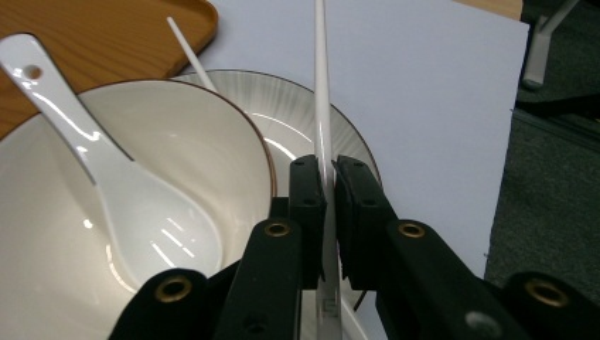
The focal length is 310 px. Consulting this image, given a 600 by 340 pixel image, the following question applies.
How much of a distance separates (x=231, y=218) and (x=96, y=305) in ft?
0.22

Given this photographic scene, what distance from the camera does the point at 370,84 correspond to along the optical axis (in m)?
0.24

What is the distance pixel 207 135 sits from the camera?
0.488 ft

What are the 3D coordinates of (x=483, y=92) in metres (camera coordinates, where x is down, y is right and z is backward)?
(-0.061, 0.145, -0.241)

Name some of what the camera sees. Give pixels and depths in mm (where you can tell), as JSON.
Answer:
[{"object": "chopstick", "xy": [321, 85]}, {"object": "spoon", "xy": [106, 170], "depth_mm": 133}, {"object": "plate", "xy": [304, 121], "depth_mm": 194}]

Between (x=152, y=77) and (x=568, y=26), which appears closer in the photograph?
(x=152, y=77)

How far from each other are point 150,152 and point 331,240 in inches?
4.26

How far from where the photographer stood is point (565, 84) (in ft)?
3.57

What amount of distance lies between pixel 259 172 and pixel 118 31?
0.22 m

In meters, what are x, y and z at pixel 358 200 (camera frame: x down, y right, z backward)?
(0.008, 0.015, -0.079)

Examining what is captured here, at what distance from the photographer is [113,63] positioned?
24.1cm

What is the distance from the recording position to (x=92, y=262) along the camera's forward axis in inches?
5.64

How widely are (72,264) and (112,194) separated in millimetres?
38

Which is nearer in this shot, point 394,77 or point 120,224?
point 120,224

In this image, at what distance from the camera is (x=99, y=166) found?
13.2 centimetres

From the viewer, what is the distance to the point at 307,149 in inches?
7.52

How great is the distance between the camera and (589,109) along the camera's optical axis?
3.049 ft

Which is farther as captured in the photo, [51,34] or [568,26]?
[568,26]
